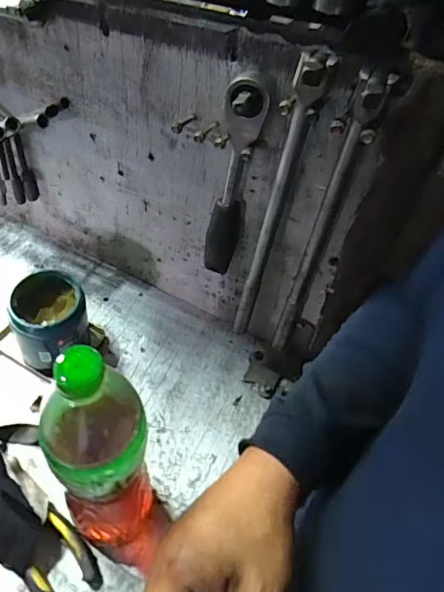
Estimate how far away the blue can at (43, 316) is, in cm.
56.5
